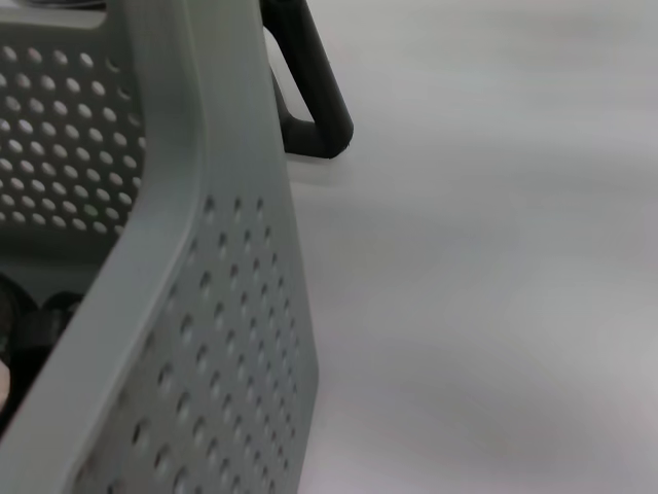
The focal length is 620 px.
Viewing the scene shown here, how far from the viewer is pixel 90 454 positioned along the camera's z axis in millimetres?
87

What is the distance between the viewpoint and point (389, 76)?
37.2cm

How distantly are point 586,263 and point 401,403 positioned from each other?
10.2 cm

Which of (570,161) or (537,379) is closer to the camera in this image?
(537,379)

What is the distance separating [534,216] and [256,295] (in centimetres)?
18.1

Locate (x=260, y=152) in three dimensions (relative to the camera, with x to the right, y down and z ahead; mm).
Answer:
(-14, -22, 143)

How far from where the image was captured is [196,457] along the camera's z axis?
4.83 inches

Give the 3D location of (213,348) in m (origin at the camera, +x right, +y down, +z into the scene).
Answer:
(-0.022, 0.020, 0.126)

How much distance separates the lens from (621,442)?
0.714ft

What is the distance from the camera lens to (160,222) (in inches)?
3.56

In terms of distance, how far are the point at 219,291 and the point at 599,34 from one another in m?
0.340

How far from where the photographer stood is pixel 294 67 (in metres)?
0.267

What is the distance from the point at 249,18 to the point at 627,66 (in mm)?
298

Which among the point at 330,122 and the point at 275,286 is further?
the point at 330,122

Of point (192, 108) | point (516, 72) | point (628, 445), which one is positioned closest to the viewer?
point (192, 108)

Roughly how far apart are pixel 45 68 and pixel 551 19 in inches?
12.16

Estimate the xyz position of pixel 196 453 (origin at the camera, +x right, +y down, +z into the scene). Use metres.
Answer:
(-0.024, 0.039, 0.123)

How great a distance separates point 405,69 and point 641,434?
24.0 centimetres

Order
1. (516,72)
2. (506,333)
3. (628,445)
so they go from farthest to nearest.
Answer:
(516,72)
(506,333)
(628,445)

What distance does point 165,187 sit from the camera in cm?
9.3

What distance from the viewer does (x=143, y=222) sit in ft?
0.298

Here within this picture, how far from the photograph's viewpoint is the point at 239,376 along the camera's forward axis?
143 millimetres

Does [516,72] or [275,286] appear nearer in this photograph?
[275,286]
